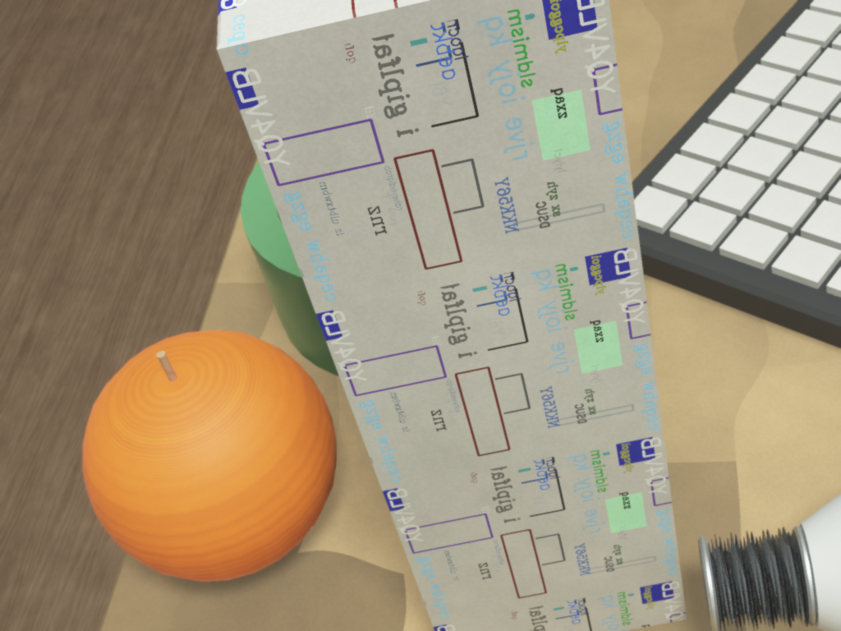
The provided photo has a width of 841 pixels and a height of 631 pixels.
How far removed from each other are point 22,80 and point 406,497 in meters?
2.13

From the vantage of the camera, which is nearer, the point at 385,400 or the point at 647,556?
the point at 385,400

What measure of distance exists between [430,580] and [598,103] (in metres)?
0.15

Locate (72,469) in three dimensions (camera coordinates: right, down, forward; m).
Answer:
(-0.422, 0.187, 1.641)

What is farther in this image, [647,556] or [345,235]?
[647,556]

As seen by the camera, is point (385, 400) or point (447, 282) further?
point (385, 400)

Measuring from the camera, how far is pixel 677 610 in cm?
36.8

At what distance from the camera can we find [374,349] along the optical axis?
28.7 centimetres

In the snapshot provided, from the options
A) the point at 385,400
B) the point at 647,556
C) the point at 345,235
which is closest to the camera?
the point at 345,235

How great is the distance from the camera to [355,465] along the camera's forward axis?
0.43m

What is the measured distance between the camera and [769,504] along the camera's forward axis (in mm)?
392

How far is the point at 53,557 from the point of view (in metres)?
1.55

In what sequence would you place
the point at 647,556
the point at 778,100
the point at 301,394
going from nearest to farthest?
the point at 647,556
the point at 301,394
the point at 778,100

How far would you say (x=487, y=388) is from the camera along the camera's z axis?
0.979 ft

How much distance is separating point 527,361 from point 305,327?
171mm

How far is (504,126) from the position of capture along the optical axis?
0.816 ft

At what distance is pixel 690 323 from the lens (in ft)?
1.47

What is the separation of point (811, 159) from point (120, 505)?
258 mm

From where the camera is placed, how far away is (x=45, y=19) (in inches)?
95.26

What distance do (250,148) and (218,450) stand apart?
1.69m

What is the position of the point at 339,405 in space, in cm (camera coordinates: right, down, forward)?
(-2.7, 3.0, 45.4)

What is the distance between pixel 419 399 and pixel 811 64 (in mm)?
277

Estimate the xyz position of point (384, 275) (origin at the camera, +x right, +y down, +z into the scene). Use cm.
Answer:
(-0.7, -0.8, 27.2)
